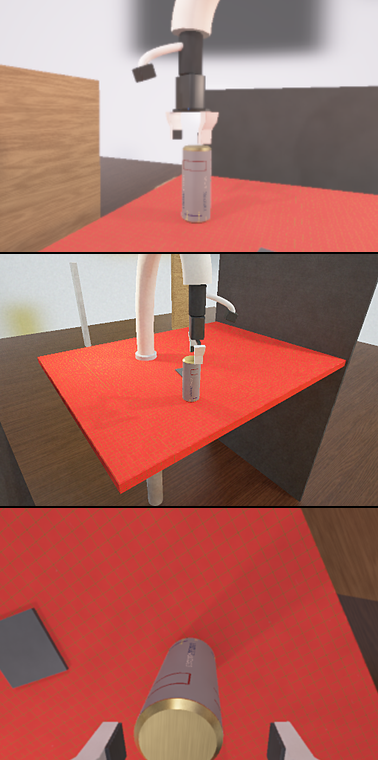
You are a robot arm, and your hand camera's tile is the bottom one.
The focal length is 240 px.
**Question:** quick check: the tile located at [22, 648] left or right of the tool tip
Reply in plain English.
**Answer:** For alignment with the tile located at [22, 648], the direction of travel is left.

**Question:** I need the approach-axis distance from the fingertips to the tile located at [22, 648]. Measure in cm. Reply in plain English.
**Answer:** The tile located at [22, 648] lies ahead of the gripper tips, along the gripper axis, by 14.0 cm.

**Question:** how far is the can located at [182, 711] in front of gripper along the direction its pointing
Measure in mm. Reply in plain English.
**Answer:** Only counting the approach direction, the can located at [182, 711] is forward of the fingertip plane by 9 mm.

